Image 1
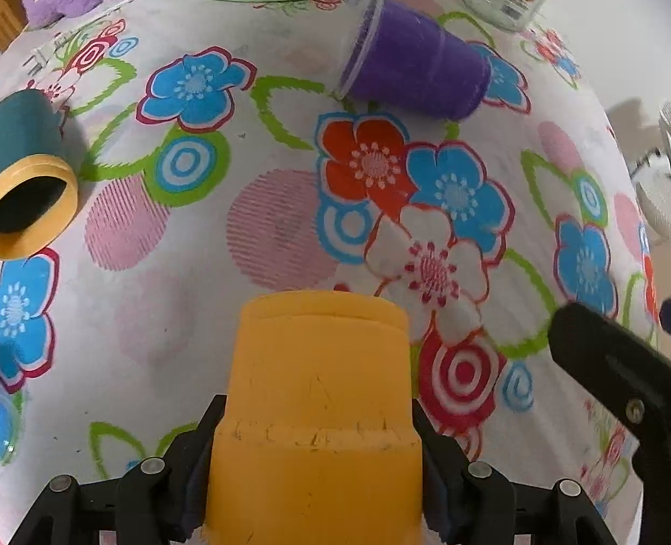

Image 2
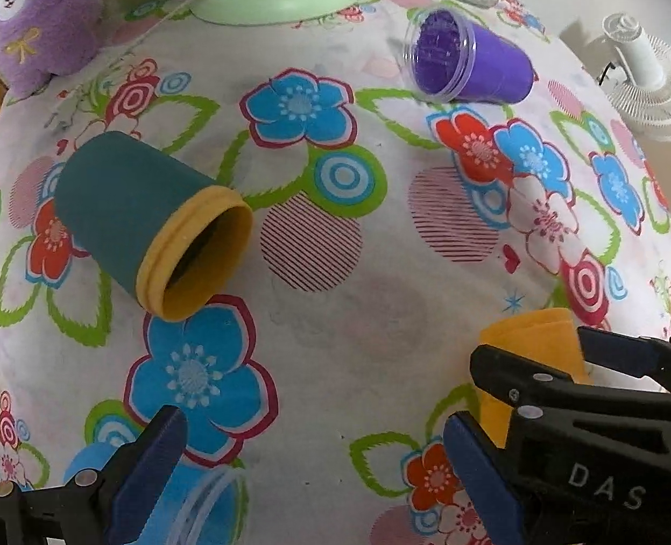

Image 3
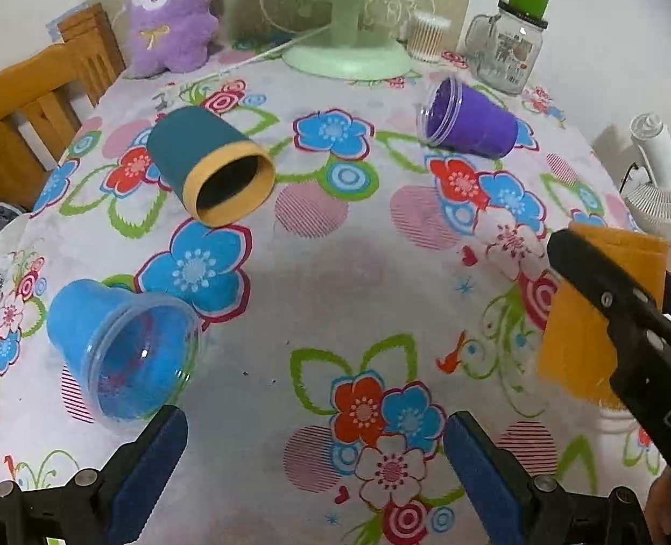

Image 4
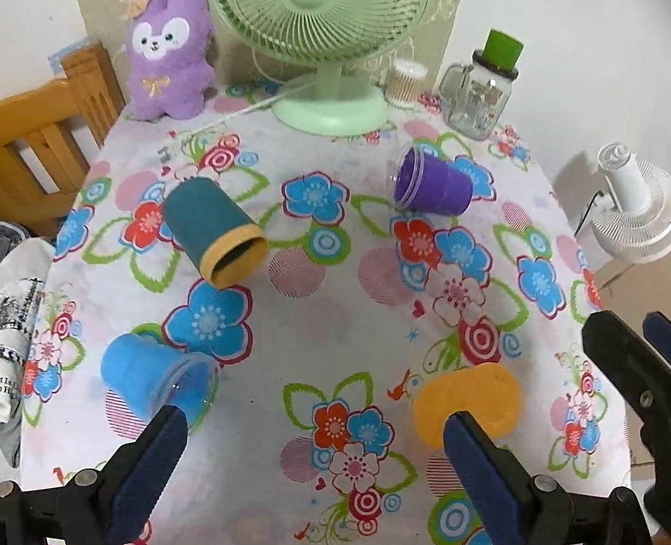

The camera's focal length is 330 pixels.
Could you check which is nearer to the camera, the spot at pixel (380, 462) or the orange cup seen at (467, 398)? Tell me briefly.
The orange cup seen at (467, 398), I think.
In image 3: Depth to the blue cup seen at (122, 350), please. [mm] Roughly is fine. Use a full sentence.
The camera is 174 millimeters from the blue cup seen at (122, 350).
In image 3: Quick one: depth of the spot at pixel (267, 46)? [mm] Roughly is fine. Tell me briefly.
I'd estimate 410 millimeters.
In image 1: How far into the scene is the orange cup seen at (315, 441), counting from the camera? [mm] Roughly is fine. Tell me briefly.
It's 67 millimeters away.
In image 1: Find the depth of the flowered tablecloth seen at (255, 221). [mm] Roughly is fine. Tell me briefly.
158 millimeters from the camera.
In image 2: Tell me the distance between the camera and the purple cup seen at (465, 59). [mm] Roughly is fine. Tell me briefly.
Close to 162 millimeters.
